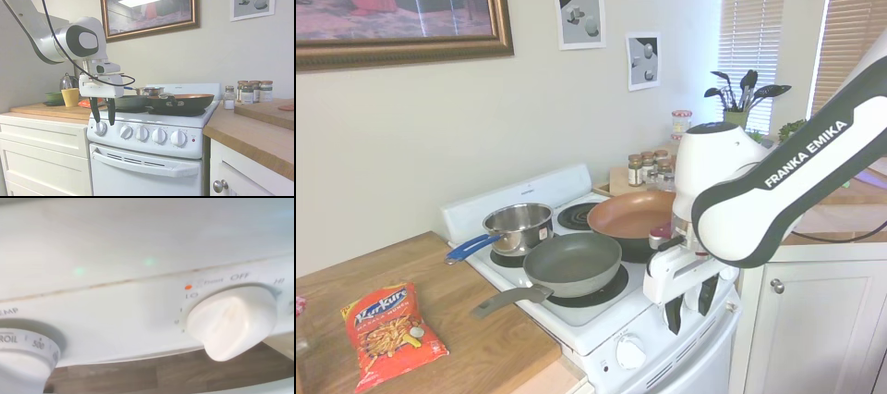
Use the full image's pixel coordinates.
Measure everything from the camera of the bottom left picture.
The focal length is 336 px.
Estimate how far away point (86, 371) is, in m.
1.07
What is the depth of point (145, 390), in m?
1.06
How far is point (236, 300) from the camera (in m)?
0.18
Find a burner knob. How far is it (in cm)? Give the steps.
Pixel: (230, 321)
Endpoints: (198, 340), (273, 298)
Span in pixels = √((273 − 198)² + (340 − 298)²) = 86 px
Real span ≈ 5.0 cm
Distance = focal length × real span ÷ span in pixels = 336 × 5.0 ÷ 86 = 19.5 cm
